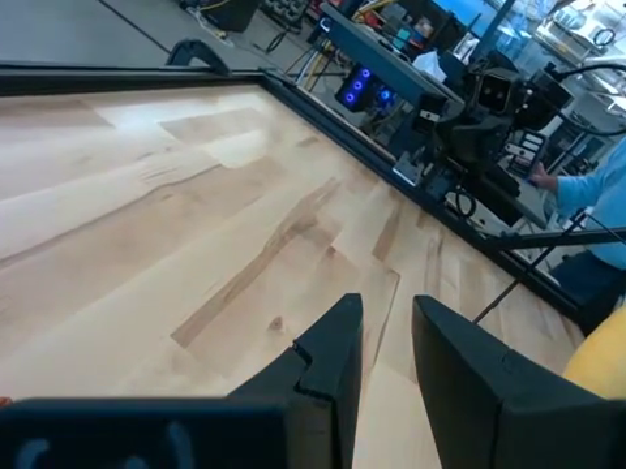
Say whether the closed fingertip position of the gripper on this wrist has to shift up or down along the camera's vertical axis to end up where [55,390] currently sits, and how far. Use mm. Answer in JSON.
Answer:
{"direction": "down", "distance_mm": 59}

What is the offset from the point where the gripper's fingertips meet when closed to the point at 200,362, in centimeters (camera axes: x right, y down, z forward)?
(-9.2, 6.2, 16.9)

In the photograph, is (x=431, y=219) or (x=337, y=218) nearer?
(x=337, y=218)

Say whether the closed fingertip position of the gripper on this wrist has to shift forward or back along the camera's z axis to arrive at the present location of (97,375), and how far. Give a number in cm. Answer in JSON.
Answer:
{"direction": "forward", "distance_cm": 13.1}

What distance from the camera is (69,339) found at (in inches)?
9.73

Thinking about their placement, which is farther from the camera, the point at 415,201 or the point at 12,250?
the point at 415,201

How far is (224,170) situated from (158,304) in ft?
0.703

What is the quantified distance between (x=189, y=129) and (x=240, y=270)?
0.219m

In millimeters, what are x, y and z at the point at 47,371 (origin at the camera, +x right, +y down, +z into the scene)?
(-136, 71, 229)

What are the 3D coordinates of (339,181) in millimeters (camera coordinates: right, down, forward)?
(41, -78, 627)

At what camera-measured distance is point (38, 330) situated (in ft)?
0.795

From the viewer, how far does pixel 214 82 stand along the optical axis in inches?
25.90

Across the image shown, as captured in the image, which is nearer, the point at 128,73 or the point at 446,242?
the point at 128,73

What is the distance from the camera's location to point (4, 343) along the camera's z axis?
22.9 centimetres

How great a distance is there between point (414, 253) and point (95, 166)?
0.392 m

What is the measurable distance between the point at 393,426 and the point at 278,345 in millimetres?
108

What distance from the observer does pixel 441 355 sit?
0.251 ft

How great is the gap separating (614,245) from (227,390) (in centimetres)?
76.9

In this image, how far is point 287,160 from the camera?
58.3 cm

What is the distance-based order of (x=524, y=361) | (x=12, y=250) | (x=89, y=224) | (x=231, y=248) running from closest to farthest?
(x=524, y=361) → (x=12, y=250) → (x=89, y=224) → (x=231, y=248)

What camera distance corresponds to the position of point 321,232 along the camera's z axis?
0.481m

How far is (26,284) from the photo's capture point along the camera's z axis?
0.258m

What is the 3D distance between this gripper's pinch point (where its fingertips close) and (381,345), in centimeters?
28.9

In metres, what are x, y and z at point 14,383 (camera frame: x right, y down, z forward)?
(-0.145, 0.073, 0.217)

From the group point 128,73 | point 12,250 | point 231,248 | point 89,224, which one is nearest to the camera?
point 12,250

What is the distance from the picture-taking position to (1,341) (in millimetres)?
229

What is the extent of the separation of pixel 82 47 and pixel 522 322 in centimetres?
287.3
